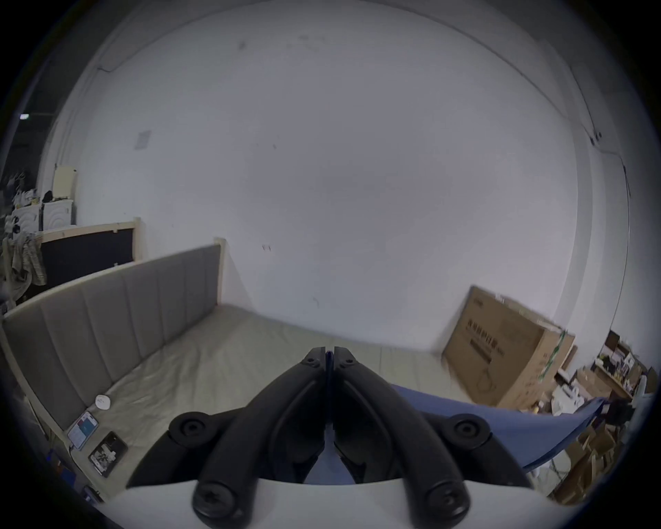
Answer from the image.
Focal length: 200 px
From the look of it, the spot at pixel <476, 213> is 91.2 cm from the camera.
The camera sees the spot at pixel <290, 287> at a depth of 106.7 cm.
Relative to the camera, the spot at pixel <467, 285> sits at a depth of 101.4 cm.
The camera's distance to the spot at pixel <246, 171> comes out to 94.7 cm.
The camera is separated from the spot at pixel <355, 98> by 83.4 cm.
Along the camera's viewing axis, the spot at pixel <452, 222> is 94.2 cm out.
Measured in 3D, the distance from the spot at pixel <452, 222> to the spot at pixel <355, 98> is 89.1 cm.
